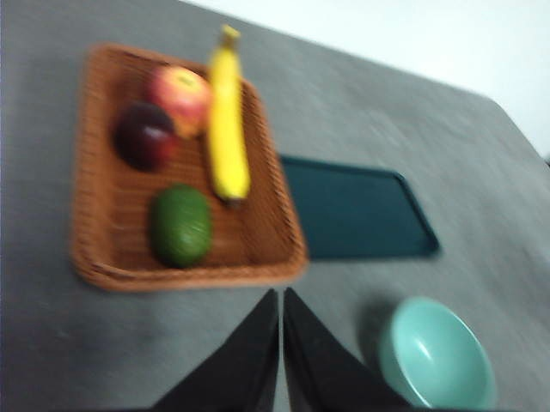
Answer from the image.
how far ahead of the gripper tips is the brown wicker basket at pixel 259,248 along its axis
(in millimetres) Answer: I'd say 254 millimetres.
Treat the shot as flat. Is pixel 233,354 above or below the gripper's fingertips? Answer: Pixel 233,354 appears below the gripper's fingertips in the shot.
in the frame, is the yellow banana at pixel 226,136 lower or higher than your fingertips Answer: The yellow banana at pixel 226,136 is higher in the frame.
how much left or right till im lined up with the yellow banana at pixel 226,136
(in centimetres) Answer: Something like 6.2 centimetres left.
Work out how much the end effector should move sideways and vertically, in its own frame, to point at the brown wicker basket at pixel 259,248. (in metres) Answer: Move 0.024 metres left and 0.109 metres down.
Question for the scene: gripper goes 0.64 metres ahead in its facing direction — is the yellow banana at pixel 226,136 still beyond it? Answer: Nope.
